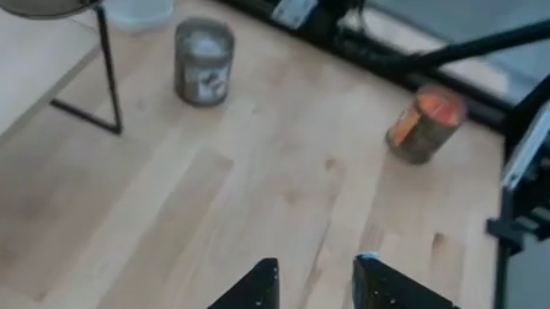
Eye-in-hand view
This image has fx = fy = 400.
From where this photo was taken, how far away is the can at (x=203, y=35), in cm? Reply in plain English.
The can at (x=203, y=35) sits 49.6 centimetres from the camera.

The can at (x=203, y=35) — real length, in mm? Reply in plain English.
The object referred to as the can at (x=203, y=35) is roughly 108 millimetres long.

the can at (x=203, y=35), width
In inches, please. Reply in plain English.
A grasp on the can at (x=203, y=35) requires a jaw opening of about 2.8 inches.

